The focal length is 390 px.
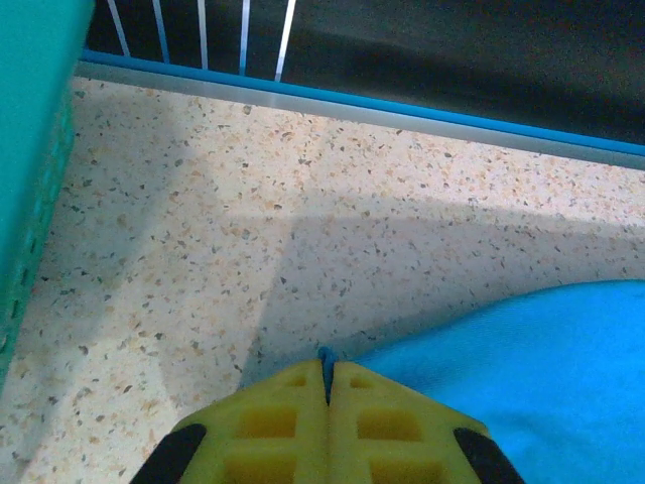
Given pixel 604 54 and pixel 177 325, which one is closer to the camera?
pixel 177 325

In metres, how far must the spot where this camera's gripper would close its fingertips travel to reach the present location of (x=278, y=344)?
0.070

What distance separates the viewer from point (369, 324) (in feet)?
0.561

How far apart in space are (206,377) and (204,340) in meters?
0.014

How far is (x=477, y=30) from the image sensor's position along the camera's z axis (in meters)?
0.178

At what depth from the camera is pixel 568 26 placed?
0.174 m

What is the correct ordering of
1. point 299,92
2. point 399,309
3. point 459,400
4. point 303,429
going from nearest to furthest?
point 303,429 < point 459,400 < point 399,309 < point 299,92

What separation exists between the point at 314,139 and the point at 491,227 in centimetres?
9.9

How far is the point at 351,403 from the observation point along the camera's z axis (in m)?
0.070

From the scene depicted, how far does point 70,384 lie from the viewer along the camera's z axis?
0.458ft

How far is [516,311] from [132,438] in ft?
0.502

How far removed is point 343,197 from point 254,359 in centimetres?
8.2

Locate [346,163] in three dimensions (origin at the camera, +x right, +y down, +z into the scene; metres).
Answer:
(0.011, -0.037, 0.189)

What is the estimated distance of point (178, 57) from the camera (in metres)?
0.189

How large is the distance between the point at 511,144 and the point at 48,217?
9.12 inches

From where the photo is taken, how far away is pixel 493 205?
20.3cm

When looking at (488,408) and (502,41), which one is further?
(502,41)

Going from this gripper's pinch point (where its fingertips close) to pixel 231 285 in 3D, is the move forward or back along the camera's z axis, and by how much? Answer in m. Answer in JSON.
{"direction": "forward", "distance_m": 0.069}

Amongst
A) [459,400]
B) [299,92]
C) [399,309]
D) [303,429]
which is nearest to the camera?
[303,429]

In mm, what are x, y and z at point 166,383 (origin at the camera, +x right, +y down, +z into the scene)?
(-59, 54, 147)

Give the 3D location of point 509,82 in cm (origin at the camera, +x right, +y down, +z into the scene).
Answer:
(10.0, -8.5, 20.9)

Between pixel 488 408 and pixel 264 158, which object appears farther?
pixel 264 158

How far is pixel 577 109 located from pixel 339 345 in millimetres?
199

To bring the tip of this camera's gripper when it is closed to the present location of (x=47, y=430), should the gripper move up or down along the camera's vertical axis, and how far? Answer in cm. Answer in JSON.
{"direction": "down", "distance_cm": 3.1}

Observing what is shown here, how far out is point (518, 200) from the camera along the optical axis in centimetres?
20.7

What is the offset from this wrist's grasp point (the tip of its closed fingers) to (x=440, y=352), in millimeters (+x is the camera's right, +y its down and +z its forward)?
(45, 9, 60)

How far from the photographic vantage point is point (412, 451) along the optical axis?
57 millimetres
